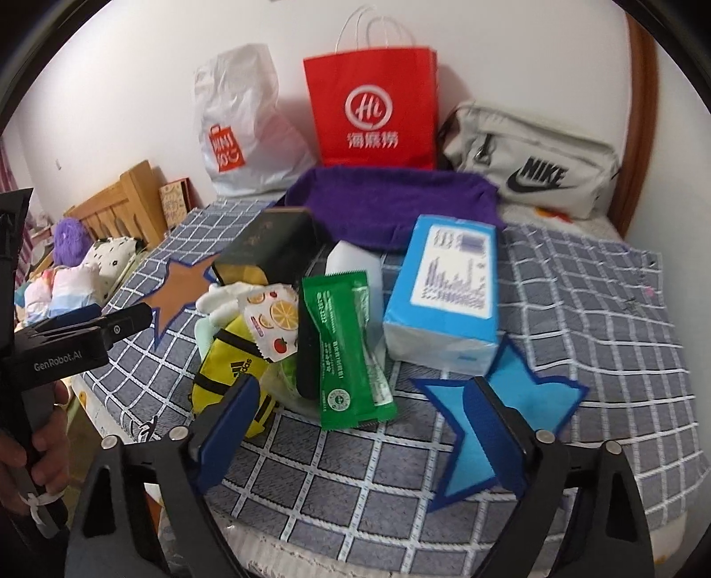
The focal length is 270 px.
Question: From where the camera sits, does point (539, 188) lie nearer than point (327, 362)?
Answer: No

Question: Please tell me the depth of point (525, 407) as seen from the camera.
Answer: Estimated at 7.4 inches.

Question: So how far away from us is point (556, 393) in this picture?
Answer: That's 7.2 inches.

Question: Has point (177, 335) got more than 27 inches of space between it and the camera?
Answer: No

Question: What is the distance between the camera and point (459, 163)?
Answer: Roughly 17.9 inches from the viewpoint.

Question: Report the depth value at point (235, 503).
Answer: Somewhere near 6.1 inches.

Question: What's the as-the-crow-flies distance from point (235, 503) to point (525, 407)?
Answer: 9.7 inches

